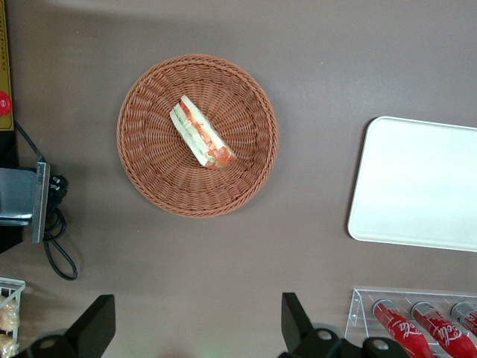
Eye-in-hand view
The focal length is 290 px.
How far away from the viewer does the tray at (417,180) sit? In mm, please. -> The tray at (417,180) sits about 610 millimeters away.
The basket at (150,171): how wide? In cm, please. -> Best guess: 29.8 centimeters.
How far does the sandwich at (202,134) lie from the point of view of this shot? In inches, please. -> Looks like 19.0 inches.
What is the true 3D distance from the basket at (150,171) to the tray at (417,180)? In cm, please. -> Just about 55.7 centimeters.
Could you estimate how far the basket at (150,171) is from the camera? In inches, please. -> Roughly 22.6 inches.
